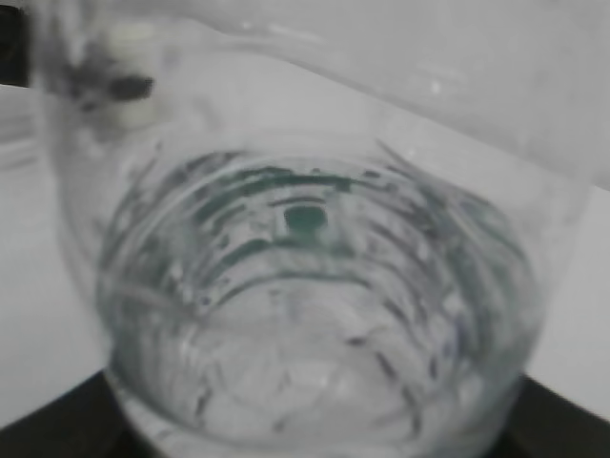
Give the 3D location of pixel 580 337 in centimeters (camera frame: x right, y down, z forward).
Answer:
(15.9, 7.3, 27.4)

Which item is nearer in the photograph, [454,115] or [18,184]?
[18,184]

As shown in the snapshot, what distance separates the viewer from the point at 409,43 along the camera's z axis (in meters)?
0.519

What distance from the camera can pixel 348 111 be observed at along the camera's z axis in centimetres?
54.7

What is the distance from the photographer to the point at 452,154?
1.559 feet

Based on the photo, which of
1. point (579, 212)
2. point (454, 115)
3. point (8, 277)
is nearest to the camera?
point (8, 277)

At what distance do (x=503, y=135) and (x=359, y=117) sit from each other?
6.03 inches

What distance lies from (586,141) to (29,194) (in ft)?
1.582

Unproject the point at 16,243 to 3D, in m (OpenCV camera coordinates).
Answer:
(-0.196, 0.021, 0.318)

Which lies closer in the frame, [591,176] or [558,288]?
[558,288]

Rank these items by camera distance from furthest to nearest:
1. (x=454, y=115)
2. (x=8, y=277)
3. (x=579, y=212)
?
(x=454, y=115) → (x=579, y=212) → (x=8, y=277)

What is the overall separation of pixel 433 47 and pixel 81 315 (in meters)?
0.423

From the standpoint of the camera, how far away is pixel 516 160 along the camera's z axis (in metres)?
0.471

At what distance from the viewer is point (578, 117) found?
0.433m

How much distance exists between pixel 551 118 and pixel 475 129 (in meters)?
0.079

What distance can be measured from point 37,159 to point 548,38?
0.461 metres

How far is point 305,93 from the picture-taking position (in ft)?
1.883

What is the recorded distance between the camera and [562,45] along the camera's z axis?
1.363 feet

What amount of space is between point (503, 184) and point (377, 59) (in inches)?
8.84

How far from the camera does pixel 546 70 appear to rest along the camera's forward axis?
1.427ft

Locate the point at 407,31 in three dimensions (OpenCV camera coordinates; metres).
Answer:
(0.110, -0.198, 0.514)

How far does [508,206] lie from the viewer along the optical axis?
40.0 centimetres
